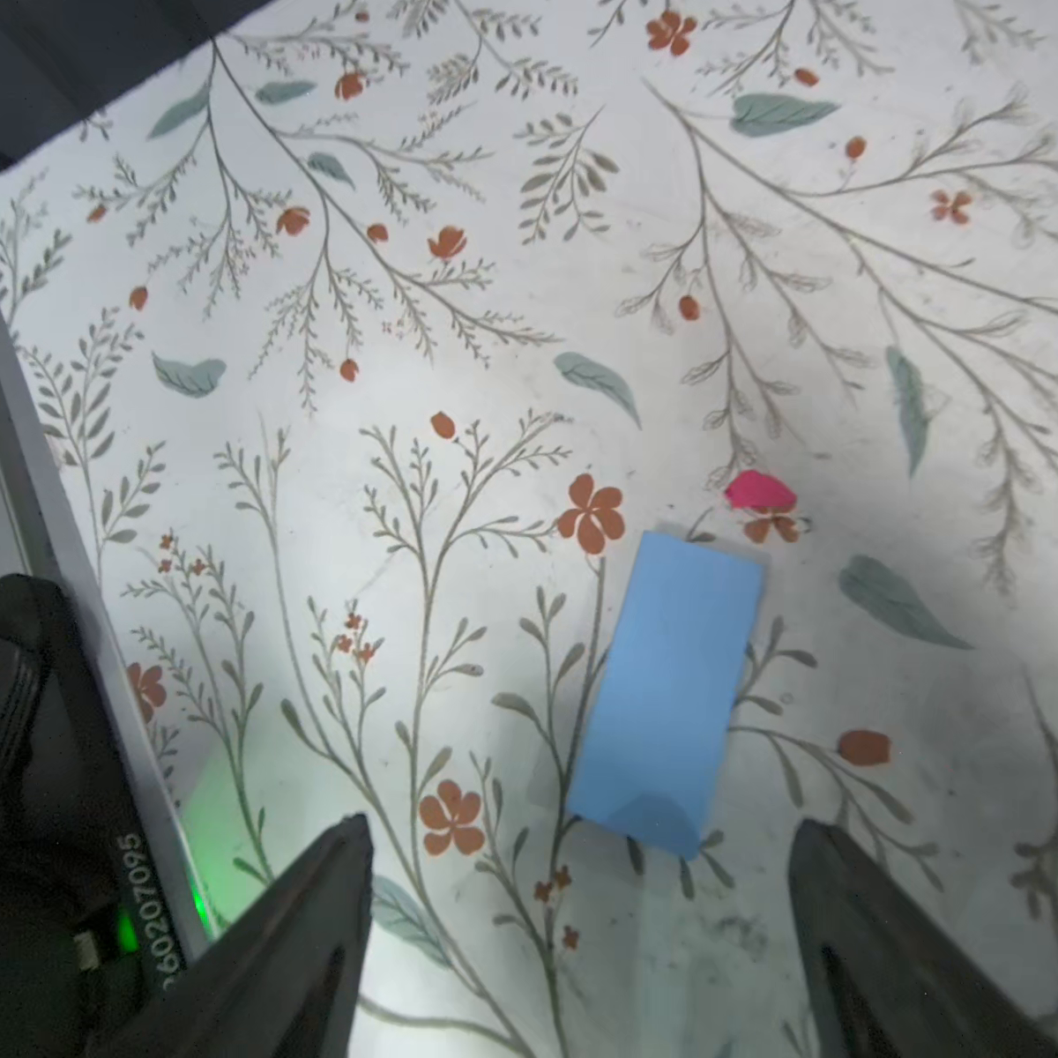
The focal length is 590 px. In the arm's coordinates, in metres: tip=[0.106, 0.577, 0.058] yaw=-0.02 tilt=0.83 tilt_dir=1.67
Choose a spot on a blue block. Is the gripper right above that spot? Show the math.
Blue block: at (652, 747)
Where the gripper would land: (609, 835)
Offset right in the image: about 0.010 m
Offset up in the image: about 0.016 m
Image right, in the arm's axes = (cos(yaw), sin(yaw)) = (cos(-0.02), sin(-0.02)) = (1.000, -0.020)
Image up, in the arm's axes = (-sin(yaw), cos(yaw)) = (0.020, 1.000)
Move = offset right * image right + offset up * image up = 0.010 * (1.000, -0.020) + 0.016 * (0.020, 1.000) = (0.010, 0.016) m
Target = tip + move = (0.106, 0.577) + (0.010, 0.016) = (0.116, 0.593) m
Length of the move = sqrt(0.010^2 + 0.016^2) = 0.019 m
Lined up (within 0.02 m)? 0.019 < 0.02, so yes
